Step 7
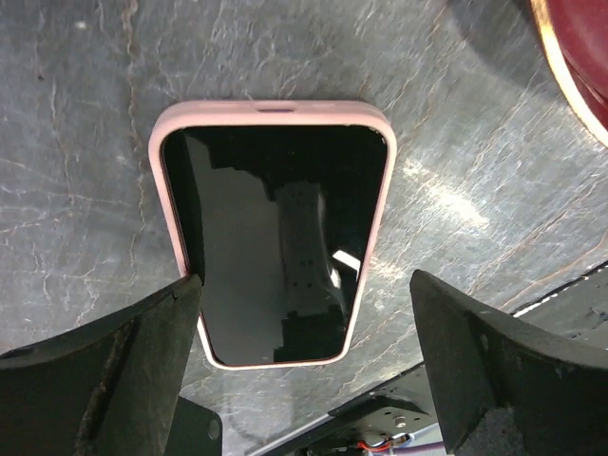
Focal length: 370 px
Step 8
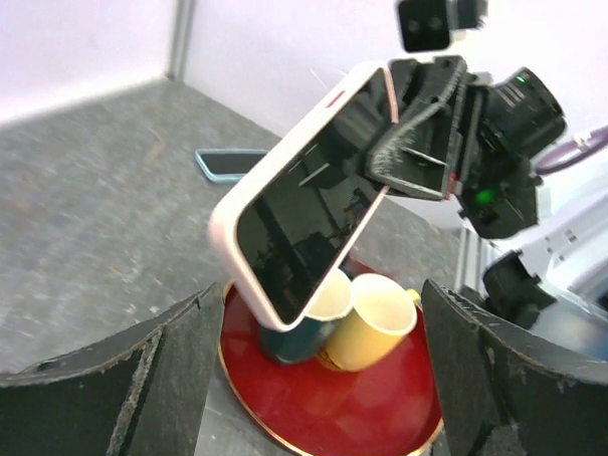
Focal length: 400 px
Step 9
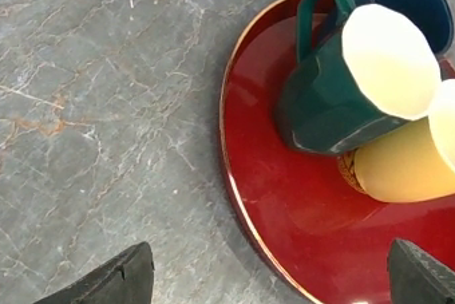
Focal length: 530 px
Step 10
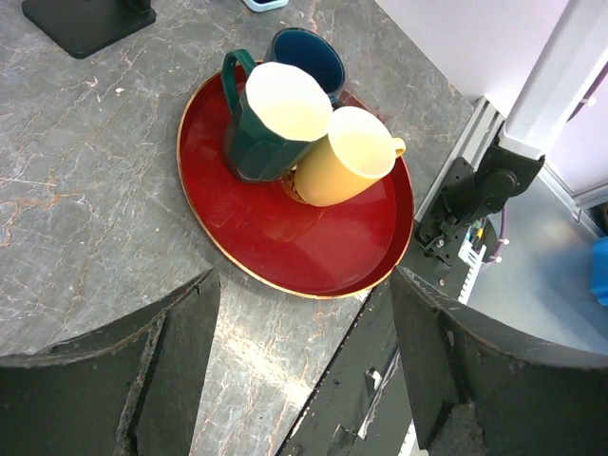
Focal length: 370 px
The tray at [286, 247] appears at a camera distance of forty-one centimetres.
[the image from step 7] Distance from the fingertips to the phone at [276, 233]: two centimetres.
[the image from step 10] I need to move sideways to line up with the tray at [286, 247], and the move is two centimetres left.
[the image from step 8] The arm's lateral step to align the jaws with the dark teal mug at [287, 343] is four centimetres left.
